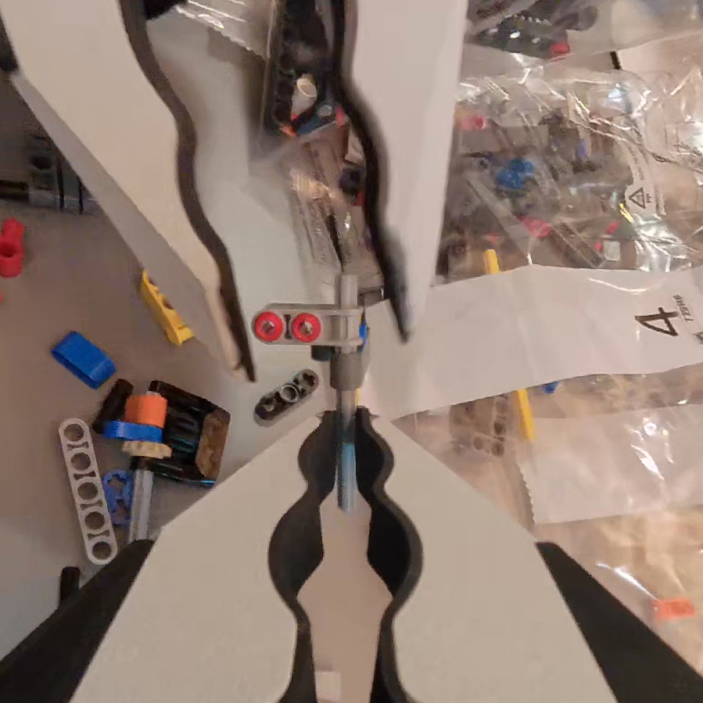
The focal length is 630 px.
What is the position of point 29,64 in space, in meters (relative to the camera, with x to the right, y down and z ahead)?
(-0.051, -0.043, 0.112)

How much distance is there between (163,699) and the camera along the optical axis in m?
0.06

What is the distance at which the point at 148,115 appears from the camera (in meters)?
0.12

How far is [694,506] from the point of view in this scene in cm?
23.6

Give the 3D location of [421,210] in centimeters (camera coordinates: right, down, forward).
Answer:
(1.3, -2.5, 13.0)

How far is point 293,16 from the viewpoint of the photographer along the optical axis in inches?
9.40

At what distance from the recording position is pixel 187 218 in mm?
121

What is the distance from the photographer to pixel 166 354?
19.3 centimetres

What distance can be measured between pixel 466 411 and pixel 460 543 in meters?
0.14

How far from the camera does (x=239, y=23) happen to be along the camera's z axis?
255 mm

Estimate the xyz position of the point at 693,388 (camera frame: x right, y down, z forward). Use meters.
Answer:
(0.140, 0.018, 0.260)

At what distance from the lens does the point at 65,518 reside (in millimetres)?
160

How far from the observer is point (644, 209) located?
0.25 meters
